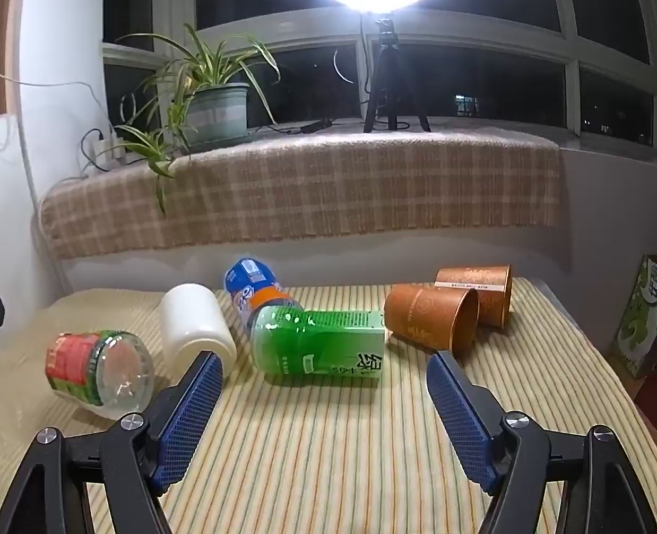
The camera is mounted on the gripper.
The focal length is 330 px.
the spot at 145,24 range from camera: 0.80 m
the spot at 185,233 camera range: 0.46 m
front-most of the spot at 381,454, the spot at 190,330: The spot at 381,454
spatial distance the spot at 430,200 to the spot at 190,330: 0.34 m
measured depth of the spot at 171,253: 0.48 m
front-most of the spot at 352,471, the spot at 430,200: The spot at 352,471
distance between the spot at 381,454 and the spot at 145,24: 1.38 m
